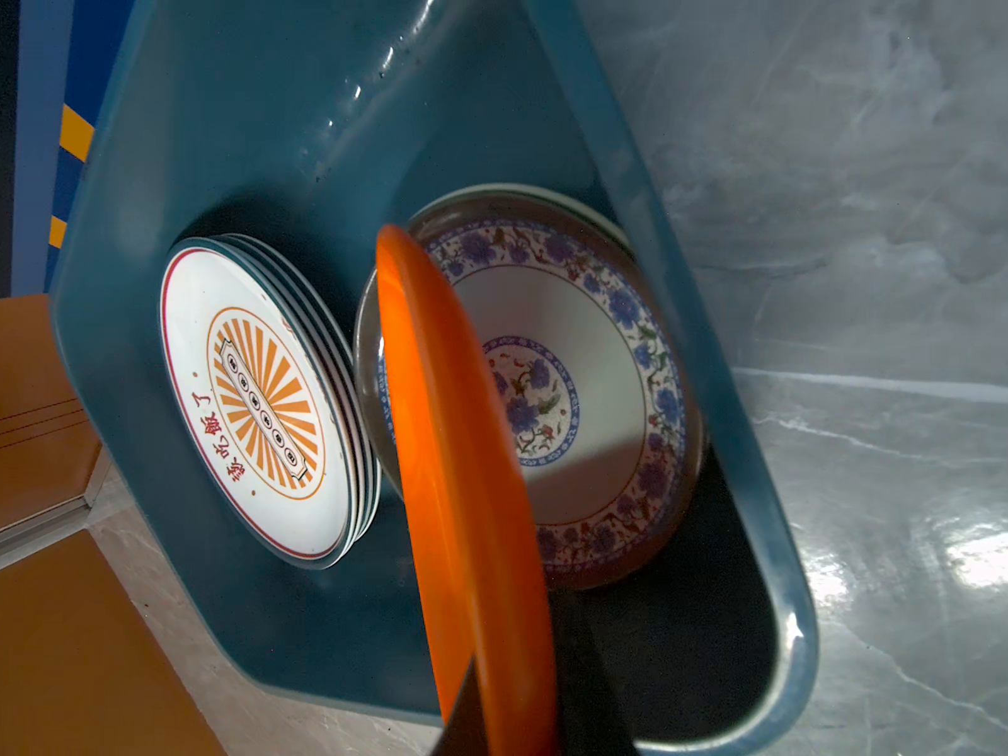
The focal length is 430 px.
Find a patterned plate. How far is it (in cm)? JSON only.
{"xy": [549, 287], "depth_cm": 15.7}
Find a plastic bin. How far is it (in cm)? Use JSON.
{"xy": [293, 121], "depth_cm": 17.9}
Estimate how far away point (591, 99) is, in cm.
7.7
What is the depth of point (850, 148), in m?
0.117
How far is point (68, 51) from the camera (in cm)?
19.3
